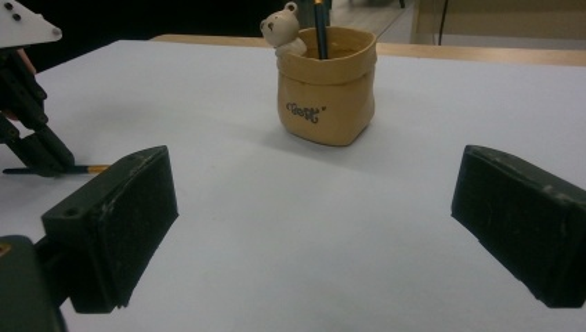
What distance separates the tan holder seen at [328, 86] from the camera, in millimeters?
219

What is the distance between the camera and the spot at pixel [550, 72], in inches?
11.9

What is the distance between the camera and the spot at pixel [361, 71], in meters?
0.217

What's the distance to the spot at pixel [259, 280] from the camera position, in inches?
6.7

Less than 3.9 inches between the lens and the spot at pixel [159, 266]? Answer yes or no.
no

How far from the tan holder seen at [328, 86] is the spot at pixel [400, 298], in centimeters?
14.4

